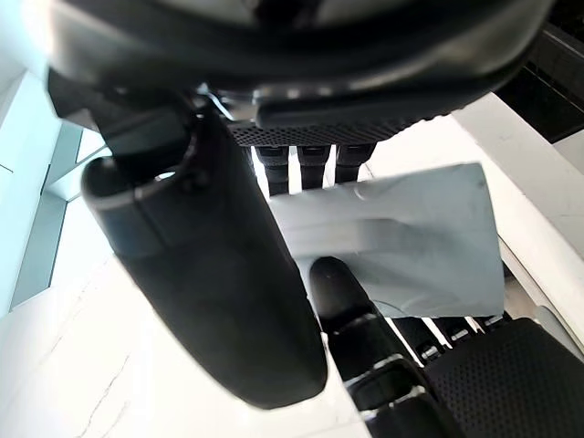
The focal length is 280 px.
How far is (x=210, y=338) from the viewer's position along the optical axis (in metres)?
0.060

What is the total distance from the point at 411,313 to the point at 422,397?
61 millimetres

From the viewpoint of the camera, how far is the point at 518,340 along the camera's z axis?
13.7cm

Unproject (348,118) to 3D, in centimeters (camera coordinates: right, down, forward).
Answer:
(1.1, -2.2, 5.7)

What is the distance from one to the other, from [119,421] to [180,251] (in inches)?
37.75

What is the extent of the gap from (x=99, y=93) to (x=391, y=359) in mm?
93

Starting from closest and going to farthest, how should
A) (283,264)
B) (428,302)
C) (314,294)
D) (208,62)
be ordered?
(208,62) < (283,264) < (314,294) < (428,302)

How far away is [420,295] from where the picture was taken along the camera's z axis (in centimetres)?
12.8

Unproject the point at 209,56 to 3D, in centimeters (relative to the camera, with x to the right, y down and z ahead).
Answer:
(-1.3, -2.5, 4.1)

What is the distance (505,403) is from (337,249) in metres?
0.103

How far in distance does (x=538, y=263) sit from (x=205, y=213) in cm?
29.4

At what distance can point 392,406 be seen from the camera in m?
0.075

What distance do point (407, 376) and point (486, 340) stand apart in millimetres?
98

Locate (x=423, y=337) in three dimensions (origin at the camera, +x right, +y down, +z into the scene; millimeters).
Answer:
(76, 68, 161)

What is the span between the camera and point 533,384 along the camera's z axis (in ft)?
0.391

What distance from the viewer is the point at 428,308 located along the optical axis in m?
0.132

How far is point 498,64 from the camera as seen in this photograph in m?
0.048

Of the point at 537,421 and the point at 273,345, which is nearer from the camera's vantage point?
the point at 273,345

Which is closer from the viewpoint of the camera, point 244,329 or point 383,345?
point 244,329

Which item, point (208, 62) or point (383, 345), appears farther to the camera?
point (383, 345)

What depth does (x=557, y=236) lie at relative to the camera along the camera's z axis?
199 millimetres

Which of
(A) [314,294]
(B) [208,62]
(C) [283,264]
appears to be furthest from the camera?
(A) [314,294]

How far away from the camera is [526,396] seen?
0.118 meters
